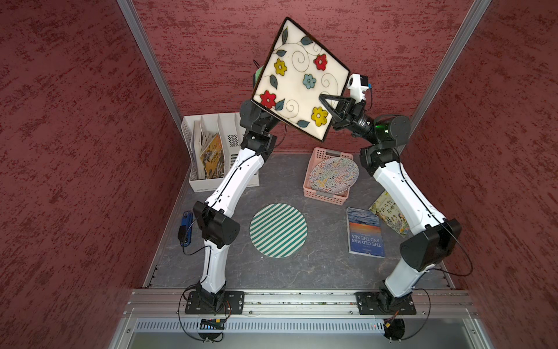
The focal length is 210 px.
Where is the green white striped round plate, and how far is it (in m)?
(277, 230), 0.923 m
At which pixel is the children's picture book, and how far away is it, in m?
(380, 208), 1.001 m
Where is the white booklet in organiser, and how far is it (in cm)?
(198, 140), 94.7 cm
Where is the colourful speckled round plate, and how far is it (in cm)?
(332, 175), 107.4 cm
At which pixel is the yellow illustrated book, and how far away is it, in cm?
(212, 159), 99.8 cm
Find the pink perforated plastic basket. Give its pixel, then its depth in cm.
(319, 154), 117.4 cm
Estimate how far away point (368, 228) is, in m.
0.939
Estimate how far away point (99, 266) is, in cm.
63.5
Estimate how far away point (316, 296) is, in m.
0.779
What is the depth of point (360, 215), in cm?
96.9
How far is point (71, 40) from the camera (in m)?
0.549
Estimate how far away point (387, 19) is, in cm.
75.0
